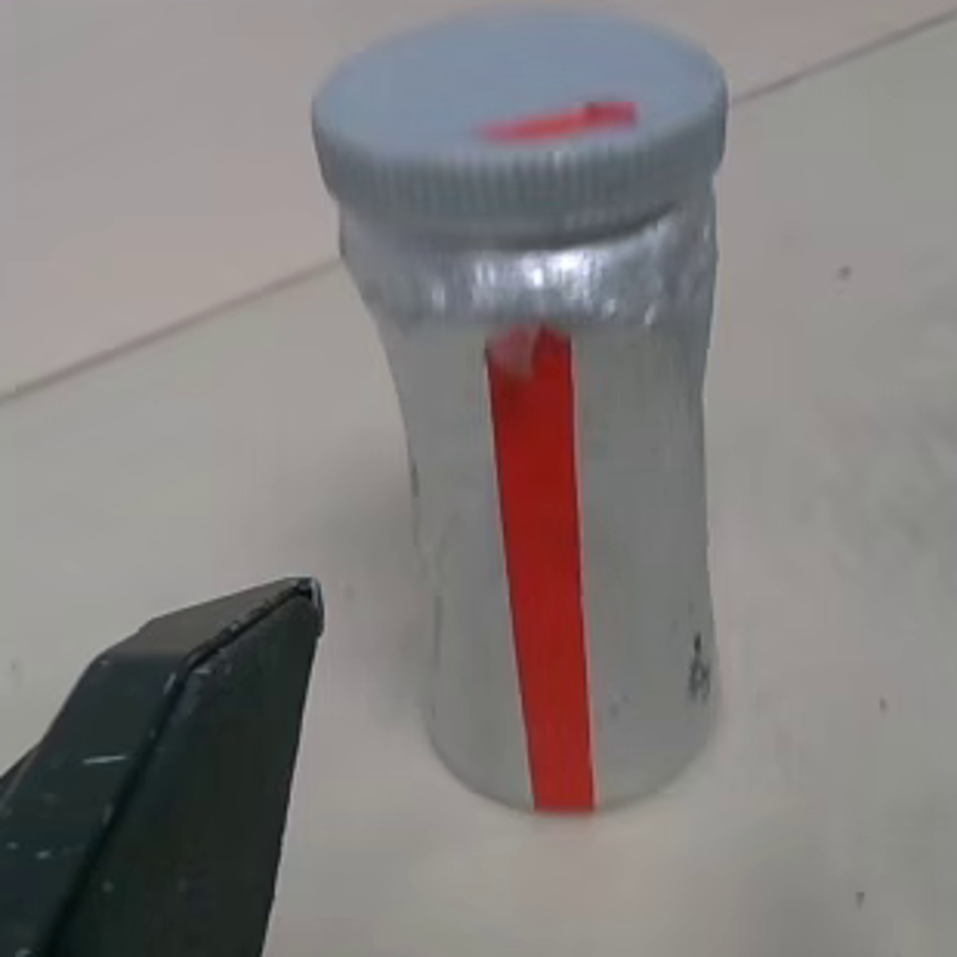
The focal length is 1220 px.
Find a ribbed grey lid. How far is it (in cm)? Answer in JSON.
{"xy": [489, 121], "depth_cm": 13.5}
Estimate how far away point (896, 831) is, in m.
0.187
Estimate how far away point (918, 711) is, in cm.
20.5
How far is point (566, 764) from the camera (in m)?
0.187
